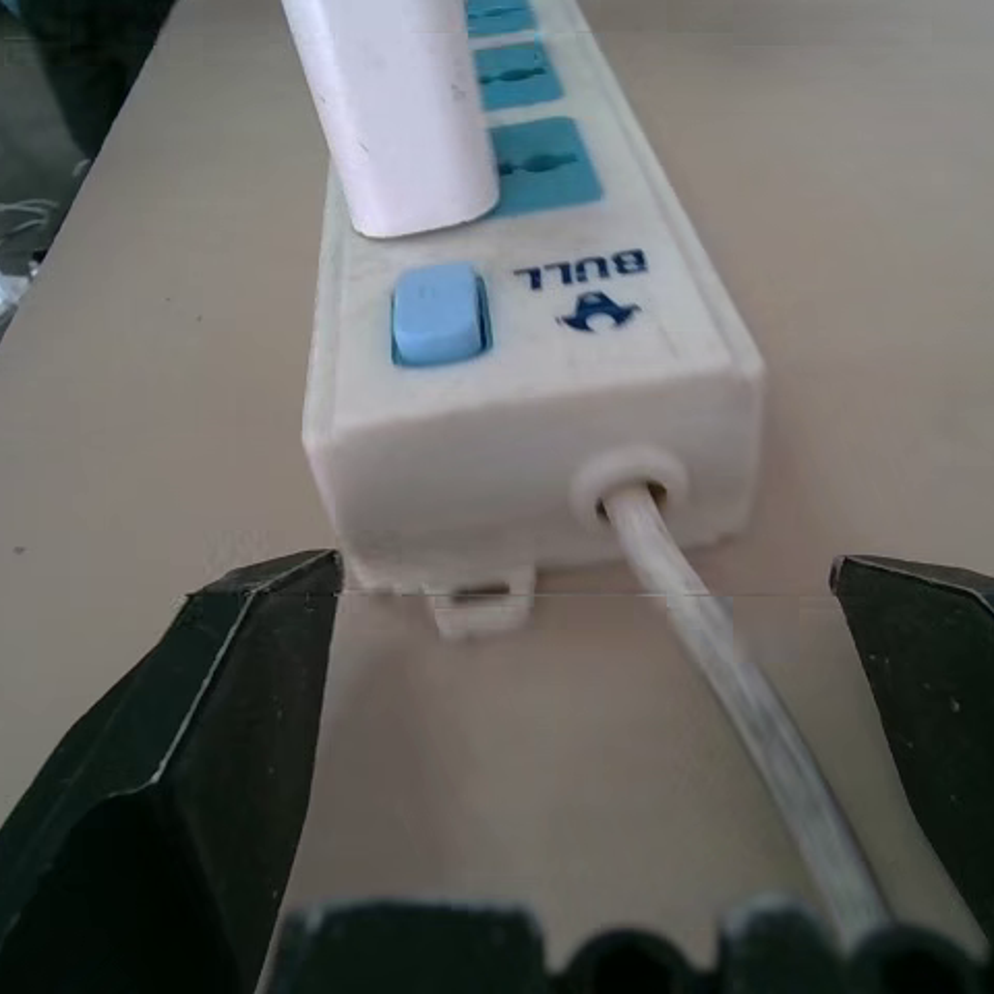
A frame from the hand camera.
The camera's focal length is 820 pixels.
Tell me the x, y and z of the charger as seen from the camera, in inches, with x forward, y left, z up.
[4.7, 0.8, 2.2]

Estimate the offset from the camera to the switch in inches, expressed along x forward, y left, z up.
[4.3, 0.4, 0.9]

